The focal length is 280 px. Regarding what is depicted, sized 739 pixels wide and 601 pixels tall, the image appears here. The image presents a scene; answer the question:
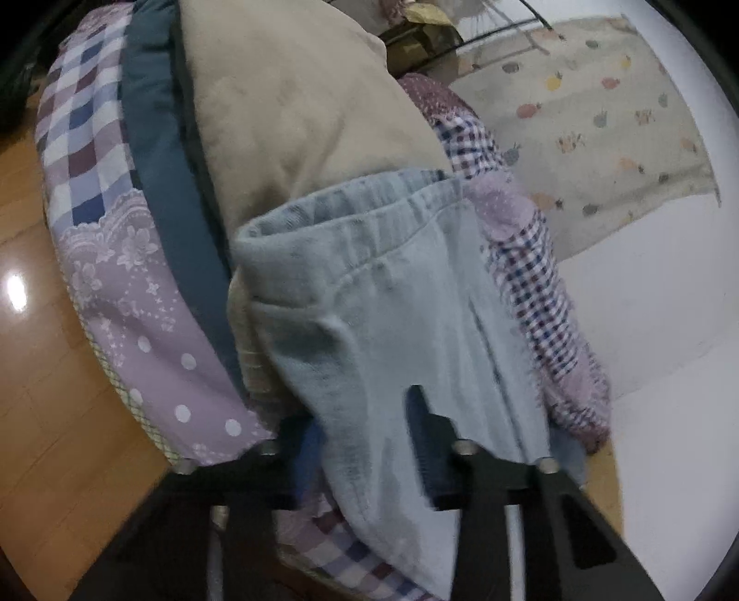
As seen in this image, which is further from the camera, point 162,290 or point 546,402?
point 546,402

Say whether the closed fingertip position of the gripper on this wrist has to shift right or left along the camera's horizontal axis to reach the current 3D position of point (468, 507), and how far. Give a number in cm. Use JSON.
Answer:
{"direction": "right", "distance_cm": 2.5}

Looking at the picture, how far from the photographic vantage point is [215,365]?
129 millimetres

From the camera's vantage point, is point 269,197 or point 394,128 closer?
point 269,197

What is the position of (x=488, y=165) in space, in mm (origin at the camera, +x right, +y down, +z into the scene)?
(429, -526, 807)

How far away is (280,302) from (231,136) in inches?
2.92

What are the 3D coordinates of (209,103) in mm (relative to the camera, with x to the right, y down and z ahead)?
(-66, -93, 82)

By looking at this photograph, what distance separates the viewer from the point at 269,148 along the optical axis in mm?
96

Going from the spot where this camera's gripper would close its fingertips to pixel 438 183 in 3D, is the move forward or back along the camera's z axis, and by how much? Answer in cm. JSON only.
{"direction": "forward", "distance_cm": 6.7}

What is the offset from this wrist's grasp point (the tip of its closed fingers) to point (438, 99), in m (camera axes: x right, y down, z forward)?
(0.242, -0.744, 0.565)

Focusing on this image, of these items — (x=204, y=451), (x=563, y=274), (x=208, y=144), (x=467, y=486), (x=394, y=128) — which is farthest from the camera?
(x=563, y=274)

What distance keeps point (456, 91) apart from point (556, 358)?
4.341 ft

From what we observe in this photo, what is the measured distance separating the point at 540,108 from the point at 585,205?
53.3 centimetres

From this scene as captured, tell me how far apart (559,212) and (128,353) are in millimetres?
1584

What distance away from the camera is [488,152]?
817 mm

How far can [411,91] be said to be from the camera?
675 mm

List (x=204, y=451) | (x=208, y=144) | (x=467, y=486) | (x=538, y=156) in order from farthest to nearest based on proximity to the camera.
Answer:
(x=538, y=156)
(x=204, y=451)
(x=208, y=144)
(x=467, y=486)

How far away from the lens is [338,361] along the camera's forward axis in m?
0.104

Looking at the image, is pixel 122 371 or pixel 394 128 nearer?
pixel 122 371

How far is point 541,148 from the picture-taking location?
98.8 cm

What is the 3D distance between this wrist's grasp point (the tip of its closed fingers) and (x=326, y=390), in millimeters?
32

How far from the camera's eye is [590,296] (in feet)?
3.924

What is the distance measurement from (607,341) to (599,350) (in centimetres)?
7.3

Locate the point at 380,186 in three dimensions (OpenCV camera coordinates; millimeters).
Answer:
(8, -65, 129)

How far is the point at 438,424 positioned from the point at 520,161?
57.36 inches

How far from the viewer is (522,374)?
671 millimetres

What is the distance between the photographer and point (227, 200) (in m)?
0.100
